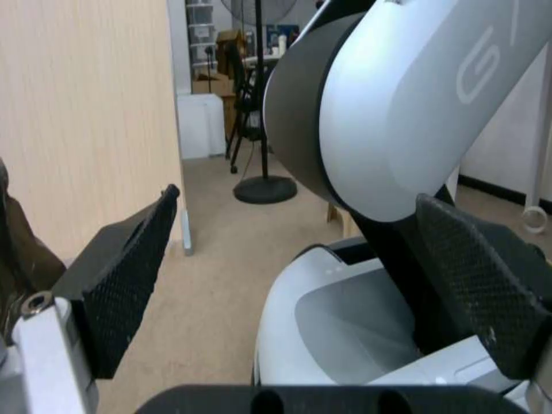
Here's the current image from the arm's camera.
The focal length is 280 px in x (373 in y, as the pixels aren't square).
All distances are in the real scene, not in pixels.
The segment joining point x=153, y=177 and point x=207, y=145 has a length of 180 cm.
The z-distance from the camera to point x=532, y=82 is 130 cm.
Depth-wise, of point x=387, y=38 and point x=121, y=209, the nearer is point x=387, y=38.
